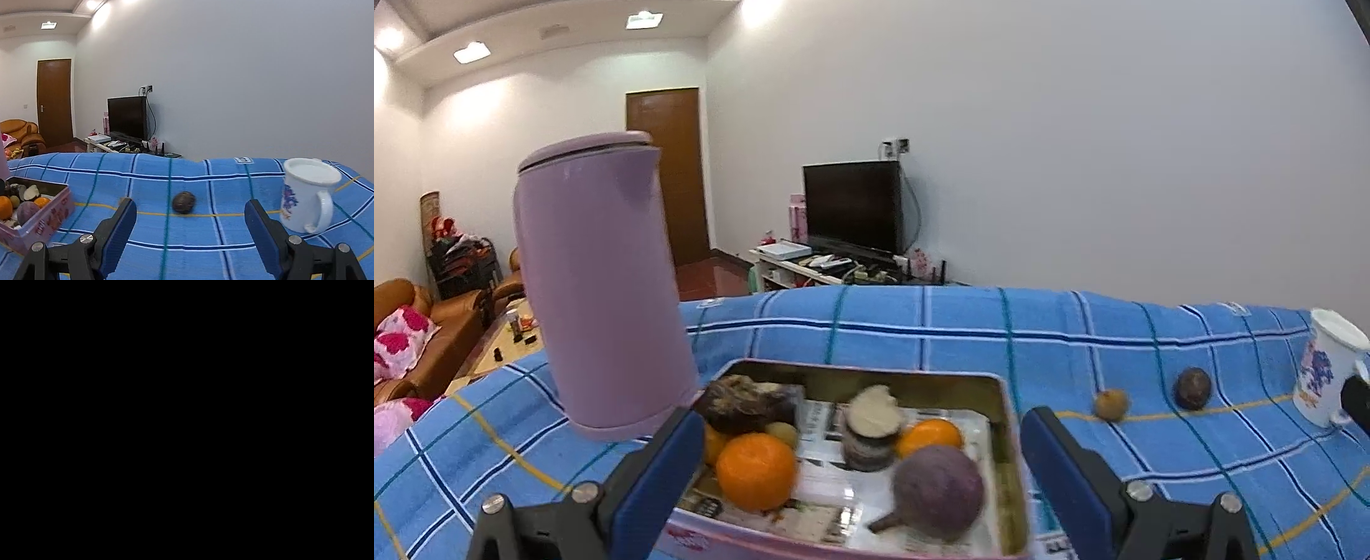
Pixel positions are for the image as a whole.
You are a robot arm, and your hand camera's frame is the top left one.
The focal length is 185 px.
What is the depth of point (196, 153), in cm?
159.0
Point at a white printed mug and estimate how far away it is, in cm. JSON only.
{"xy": [306, 198], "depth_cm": 21.5}
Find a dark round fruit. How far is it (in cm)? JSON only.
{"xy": [184, 202], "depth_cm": 29.6}
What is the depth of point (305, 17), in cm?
75.9
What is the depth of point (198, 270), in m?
0.18
